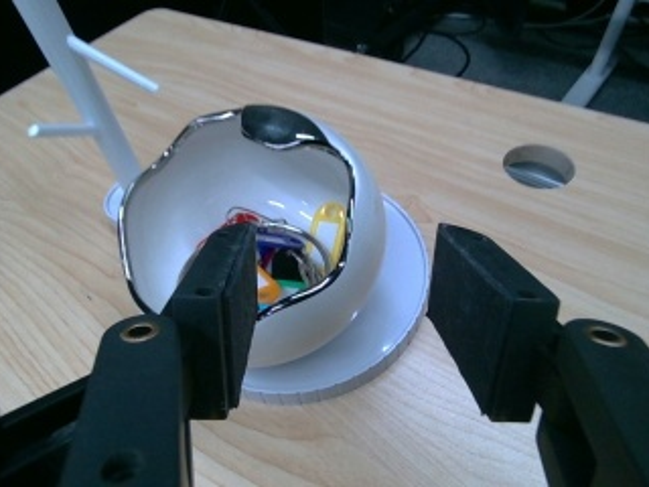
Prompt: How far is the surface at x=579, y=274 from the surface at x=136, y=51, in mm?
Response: 519 mm

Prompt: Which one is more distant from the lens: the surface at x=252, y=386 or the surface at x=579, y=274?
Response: The surface at x=579, y=274, it's more distant.

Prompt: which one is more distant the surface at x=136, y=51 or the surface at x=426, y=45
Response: The surface at x=426, y=45, it's more distant.

